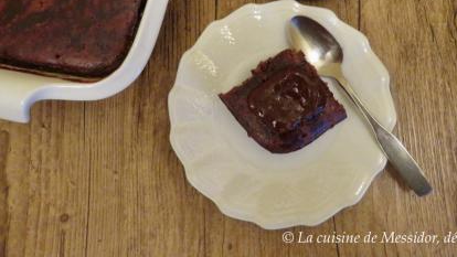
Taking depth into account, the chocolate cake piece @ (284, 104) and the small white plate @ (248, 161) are 5 cm apart.
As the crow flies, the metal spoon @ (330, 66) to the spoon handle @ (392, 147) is 7 cm.
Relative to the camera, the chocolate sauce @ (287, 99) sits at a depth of 53 cm.
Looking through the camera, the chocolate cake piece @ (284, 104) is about 53 cm away.
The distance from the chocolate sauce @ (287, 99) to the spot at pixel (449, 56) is 14 cm.
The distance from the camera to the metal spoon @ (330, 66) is 56 cm.
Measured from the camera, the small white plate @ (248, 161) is 54 cm away.
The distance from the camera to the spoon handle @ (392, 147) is 53 cm.
